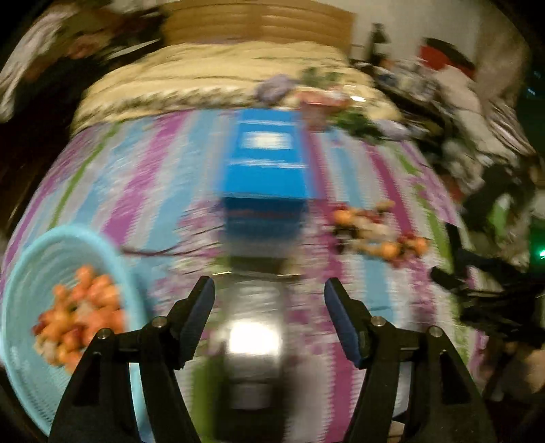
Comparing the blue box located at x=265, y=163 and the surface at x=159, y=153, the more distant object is the surface at x=159, y=153.
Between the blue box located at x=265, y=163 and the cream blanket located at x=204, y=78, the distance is 730 mm.
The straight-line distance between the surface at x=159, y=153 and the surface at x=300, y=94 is 438 mm.
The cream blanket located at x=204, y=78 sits 632 mm from the camera.
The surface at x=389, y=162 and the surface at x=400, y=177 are 67 mm apart.
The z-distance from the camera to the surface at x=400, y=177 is 505 mm.
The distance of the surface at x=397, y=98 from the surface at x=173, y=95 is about 1165 mm.
